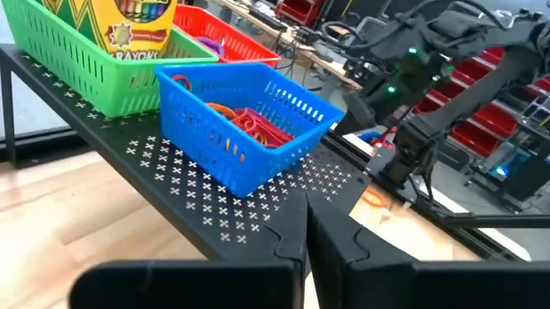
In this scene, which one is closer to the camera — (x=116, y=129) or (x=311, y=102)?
(x=116, y=129)

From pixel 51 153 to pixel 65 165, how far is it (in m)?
0.025

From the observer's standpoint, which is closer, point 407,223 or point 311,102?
point 311,102

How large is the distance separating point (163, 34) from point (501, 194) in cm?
415.3

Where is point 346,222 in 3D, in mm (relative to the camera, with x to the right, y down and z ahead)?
(19, 18, 76)

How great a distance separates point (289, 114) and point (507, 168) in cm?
408.6

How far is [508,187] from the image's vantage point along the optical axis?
10.759 ft

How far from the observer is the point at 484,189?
344.3cm

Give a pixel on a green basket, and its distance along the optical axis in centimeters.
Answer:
(86, 51), 20.2 centimeters

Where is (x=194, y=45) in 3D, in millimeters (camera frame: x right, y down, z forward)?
(-80, -108, 286)

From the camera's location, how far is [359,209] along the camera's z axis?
52.7cm

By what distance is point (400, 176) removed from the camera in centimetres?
61.8

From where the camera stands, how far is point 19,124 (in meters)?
0.338

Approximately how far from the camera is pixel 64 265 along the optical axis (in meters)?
0.260

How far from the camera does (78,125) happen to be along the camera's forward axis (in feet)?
0.714

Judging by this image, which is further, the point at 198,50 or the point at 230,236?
the point at 198,50

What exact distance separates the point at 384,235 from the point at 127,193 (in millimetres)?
406

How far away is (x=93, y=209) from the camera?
31.5cm

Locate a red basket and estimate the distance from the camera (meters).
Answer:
[226, 43], 0.398 meters
